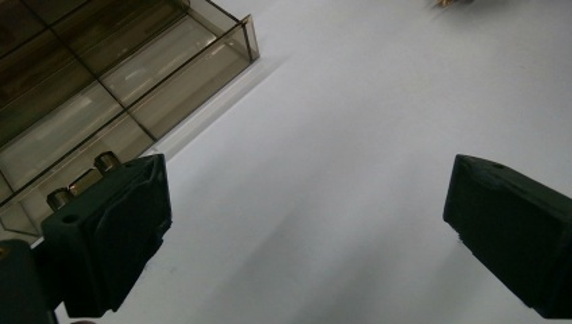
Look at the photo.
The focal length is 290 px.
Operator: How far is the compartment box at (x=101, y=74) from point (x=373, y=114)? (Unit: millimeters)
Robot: 170 millimeters or so.
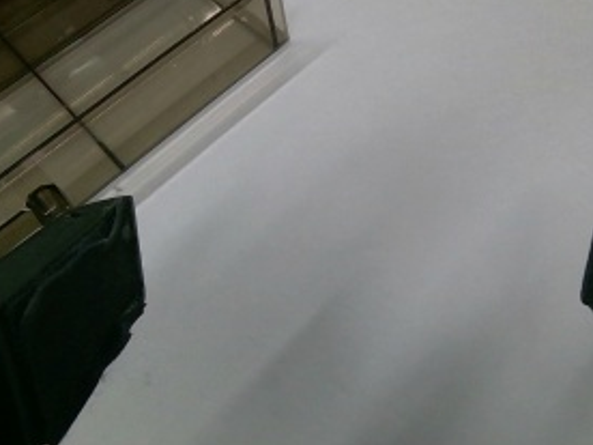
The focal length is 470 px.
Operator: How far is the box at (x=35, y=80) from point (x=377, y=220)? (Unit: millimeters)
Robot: 148 millimeters or so.
